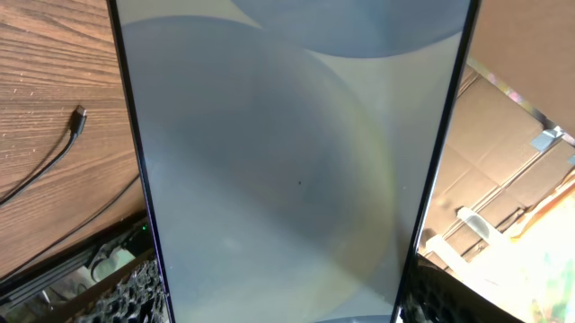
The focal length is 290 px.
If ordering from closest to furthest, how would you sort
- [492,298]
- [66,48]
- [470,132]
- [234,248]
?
[234,248]
[66,48]
[470,132]
[492,298]

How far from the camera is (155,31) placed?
0.065 metres

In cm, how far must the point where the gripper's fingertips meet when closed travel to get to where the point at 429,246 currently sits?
109.2

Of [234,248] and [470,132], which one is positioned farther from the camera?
[470,132]

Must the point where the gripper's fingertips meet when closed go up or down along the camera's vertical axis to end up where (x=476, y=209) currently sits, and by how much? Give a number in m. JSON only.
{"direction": "down", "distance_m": 0.127}

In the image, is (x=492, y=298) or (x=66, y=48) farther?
(x=492, y=298)

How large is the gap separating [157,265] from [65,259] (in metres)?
0.496

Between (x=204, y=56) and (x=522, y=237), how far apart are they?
121.6 centimetres

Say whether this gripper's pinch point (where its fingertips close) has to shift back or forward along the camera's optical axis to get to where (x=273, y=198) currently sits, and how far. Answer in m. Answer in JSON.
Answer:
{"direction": "back", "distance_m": 0.017}

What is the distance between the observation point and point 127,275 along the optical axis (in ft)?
0.238

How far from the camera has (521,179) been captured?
3.029 feet

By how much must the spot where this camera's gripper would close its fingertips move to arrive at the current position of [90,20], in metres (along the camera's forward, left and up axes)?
(0.137, 0.159, 0.148)

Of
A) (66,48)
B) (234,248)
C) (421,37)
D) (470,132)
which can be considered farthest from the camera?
(470,132)

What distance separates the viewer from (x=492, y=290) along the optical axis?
1009 millimetres

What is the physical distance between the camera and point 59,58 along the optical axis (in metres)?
0.233

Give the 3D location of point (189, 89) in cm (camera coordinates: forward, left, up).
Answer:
(6.9, 2.4, 1.7)

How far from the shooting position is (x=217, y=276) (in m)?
0.088

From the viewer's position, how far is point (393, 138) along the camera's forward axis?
2.79 inches

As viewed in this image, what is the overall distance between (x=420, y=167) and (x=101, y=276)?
0.627 meters

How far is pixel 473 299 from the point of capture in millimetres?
63

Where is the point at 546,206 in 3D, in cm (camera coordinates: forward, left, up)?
(91.6, -81.9, -14.3)

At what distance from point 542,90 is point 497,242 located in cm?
52.2

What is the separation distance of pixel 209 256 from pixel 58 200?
14.99 inches

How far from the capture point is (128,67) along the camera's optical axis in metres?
0.067

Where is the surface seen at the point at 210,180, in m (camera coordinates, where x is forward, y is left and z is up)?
(0.077, 0.021, -0.005)

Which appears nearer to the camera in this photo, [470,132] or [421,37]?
[421,37]

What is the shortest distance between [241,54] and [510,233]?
1192mm
